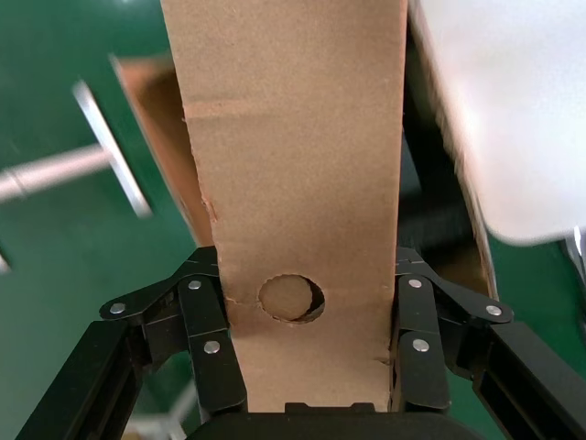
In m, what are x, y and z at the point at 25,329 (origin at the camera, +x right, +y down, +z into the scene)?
(-1.238, 0.506, 1.769)

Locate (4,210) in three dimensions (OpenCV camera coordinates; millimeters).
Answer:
(-1094, -37, 1451)

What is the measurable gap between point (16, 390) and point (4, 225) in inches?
40.59

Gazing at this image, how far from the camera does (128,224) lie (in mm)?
1376

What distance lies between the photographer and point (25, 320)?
5.718ft

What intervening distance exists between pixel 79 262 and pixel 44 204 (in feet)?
0.854

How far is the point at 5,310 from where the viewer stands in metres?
1.743

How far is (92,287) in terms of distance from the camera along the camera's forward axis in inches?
61.74

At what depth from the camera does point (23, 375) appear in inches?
75.85

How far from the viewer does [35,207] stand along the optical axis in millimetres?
1419

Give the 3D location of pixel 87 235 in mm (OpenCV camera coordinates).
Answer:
(-766, 56, 1446)

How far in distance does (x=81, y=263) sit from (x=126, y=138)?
64.7 centimetres

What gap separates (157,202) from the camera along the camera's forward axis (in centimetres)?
130.1

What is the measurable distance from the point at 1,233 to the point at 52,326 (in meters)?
0.478

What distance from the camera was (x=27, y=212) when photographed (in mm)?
1438

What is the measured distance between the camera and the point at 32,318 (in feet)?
5.677

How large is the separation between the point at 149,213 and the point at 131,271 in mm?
301
